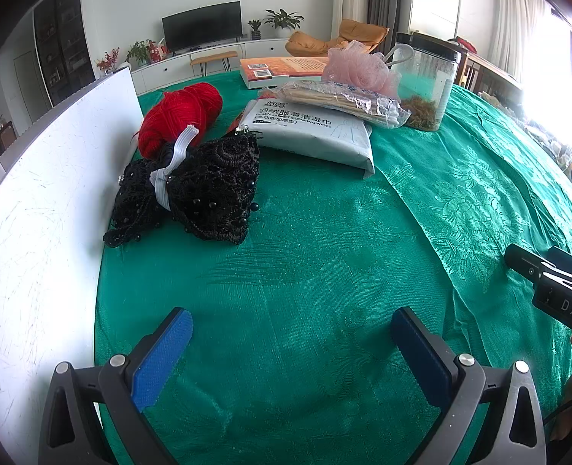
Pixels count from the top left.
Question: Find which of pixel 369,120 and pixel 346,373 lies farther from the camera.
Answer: pixel 369,120

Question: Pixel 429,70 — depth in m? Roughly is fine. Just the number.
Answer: 0.17

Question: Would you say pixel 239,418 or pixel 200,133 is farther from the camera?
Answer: pixel 200,133

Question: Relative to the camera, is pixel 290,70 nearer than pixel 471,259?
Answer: no

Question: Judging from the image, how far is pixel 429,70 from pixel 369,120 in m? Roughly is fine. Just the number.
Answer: 0.11

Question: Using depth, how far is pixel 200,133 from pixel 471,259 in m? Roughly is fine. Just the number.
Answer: 0.23

